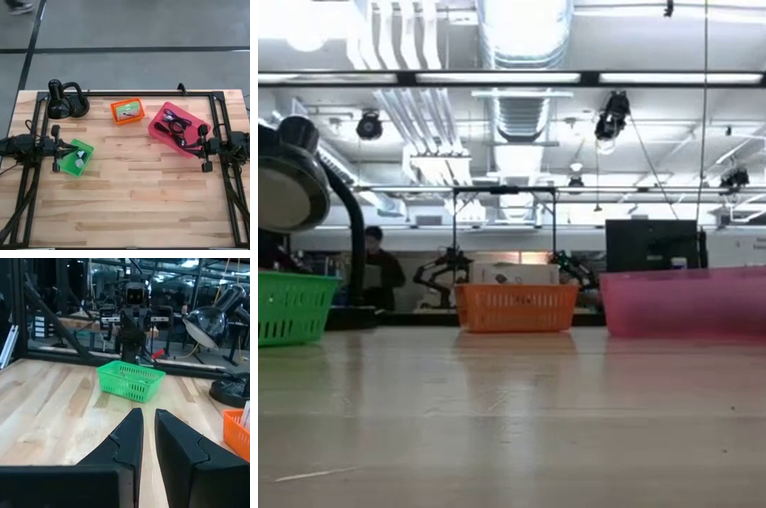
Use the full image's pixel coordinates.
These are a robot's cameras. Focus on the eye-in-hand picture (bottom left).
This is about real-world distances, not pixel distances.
d(the point at (227, 360), the point at (152, 390)):
369.0 cm
depth of the point at (173, 463):
7.4 cm
camera-to-point at (52, 381) distance:
60.2 cm
